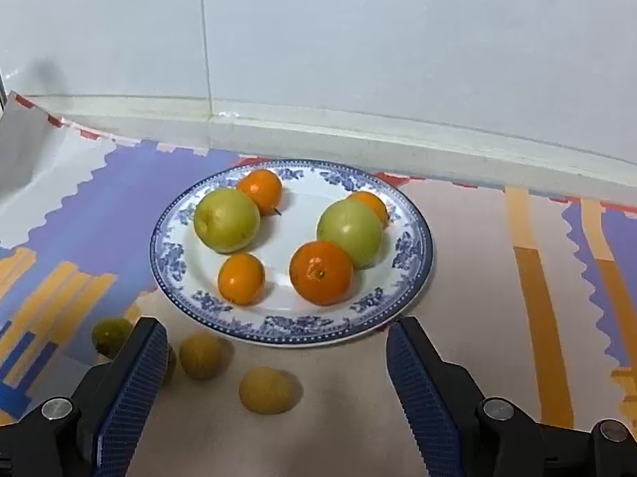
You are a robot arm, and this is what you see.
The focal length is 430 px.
How far are the larger orange at 319,264 and the green fruit at 226,217 from each other? Tell me briefly.

Roughly 3.1 inches in a straight line.

Planning a pinch grasp on the green fruit at 226,217: how wide is it? Tell me briefly.

Looks like 1.9 inches.

Planning a pinch grasp: is the larger orange at 319,264 narrower than the 3 inches finger gap?

Yes.

What's the range from the camera to the larger orange at 319,264? Tell me briefly.

About 10.5 inches.

Camera-to-plate at 184,268 range? Tell me briefly.

It's about 12.0 inches away.

